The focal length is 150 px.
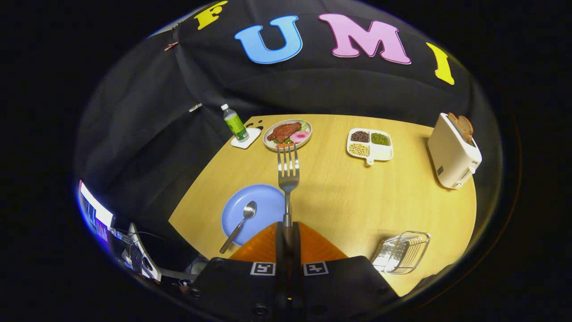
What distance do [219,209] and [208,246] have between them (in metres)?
0.144

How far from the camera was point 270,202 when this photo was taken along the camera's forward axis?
37.5 centimetres

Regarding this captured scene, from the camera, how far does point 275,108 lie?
0.768 meters

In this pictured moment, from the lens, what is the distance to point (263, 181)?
0.450m

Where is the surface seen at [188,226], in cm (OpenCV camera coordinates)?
(-34.0, 23.2, 36.7)

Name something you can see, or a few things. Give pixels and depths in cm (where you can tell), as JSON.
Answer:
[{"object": "screen", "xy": [94, 213]}, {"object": "blue plate", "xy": [259, 205], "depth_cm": 37.6}, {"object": "spoon", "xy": [241, 223], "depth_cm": 33.6}, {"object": "wire cutlery holder", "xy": [401, 252]}, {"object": "small white coaster", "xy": [246, 138], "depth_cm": 64.5}, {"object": "fork", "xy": [288, 172]}]

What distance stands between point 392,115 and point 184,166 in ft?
4.061

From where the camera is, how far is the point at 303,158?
0.478 m

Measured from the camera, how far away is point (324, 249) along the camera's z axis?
8.5 cm

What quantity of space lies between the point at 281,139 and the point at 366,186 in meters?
0.359

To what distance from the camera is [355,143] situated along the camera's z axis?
459mm

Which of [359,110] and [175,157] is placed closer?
[359,110]

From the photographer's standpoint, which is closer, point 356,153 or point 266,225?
point 266,225

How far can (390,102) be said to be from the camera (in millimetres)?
479

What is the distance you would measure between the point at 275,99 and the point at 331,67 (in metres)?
0.364

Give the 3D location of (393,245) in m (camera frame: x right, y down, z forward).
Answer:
(0.206, 0.180, 0.193)

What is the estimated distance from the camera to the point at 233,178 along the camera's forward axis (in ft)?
1.606

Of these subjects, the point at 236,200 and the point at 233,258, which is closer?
the point at 233,258
